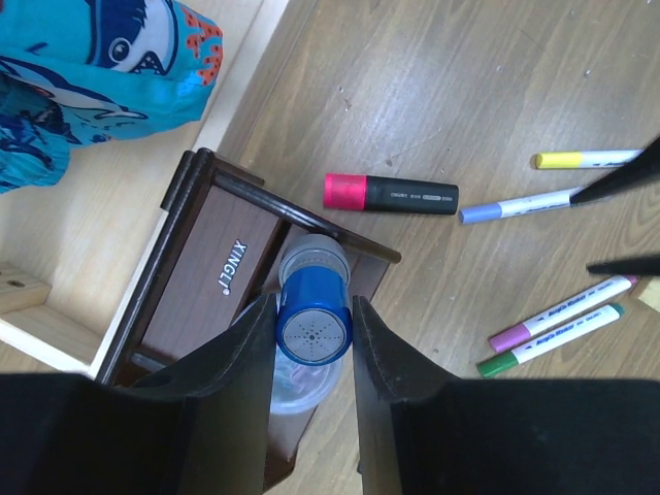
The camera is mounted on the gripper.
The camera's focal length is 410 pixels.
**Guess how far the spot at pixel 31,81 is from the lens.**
Depth: 161 mm.

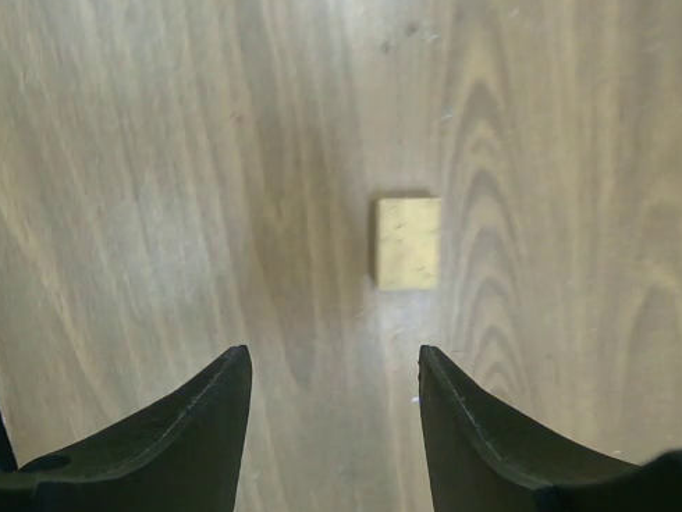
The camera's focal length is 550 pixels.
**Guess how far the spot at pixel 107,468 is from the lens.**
Depth: 71 mm.

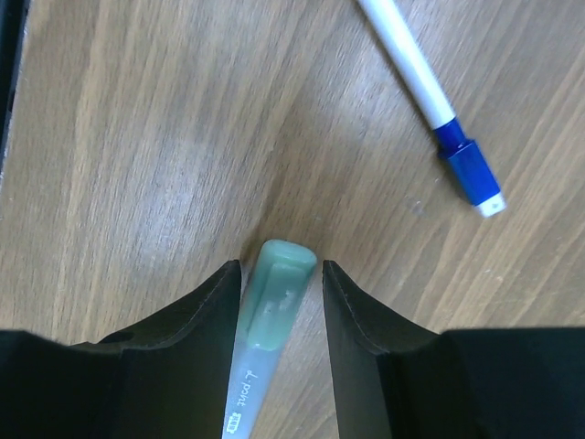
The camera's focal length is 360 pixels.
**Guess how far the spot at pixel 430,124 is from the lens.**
Depth: 133 mm.

